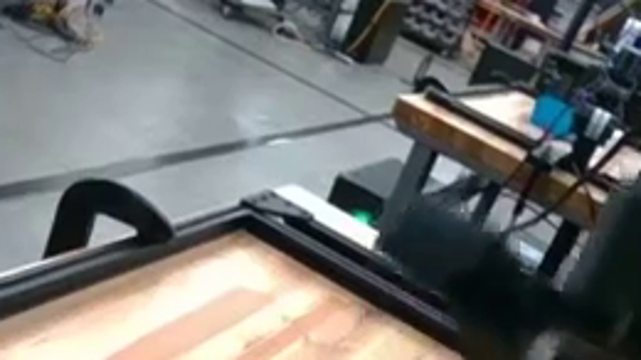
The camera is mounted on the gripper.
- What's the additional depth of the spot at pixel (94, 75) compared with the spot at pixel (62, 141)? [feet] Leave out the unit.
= 2.8
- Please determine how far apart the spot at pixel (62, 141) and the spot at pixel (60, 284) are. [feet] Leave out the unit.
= 8.9
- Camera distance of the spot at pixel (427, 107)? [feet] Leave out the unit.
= 6.1
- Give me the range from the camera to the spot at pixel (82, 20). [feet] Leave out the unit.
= 14.2
